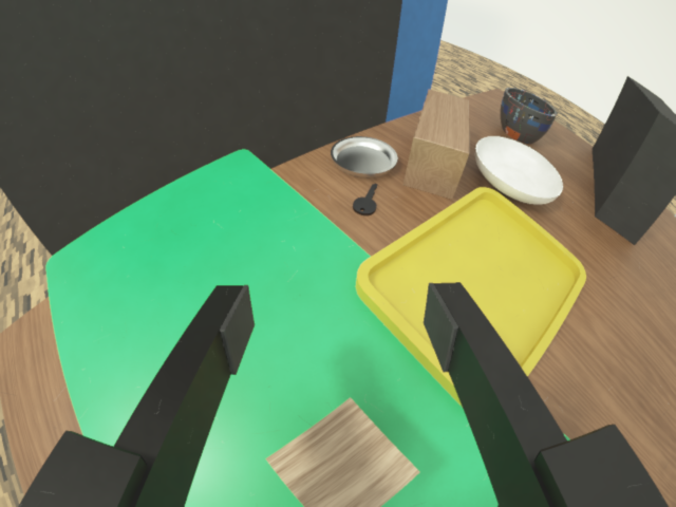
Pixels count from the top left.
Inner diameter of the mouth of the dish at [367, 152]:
6.1 cm
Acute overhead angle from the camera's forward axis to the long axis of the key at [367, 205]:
11 degrees
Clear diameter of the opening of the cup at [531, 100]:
7.2 cm
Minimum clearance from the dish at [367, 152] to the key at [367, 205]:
0.6 cm
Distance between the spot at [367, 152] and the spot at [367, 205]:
8.1 cm
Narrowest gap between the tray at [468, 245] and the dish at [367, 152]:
6.7 cm
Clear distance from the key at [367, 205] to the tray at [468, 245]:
3.9 cm
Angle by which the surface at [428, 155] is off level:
90 degrees
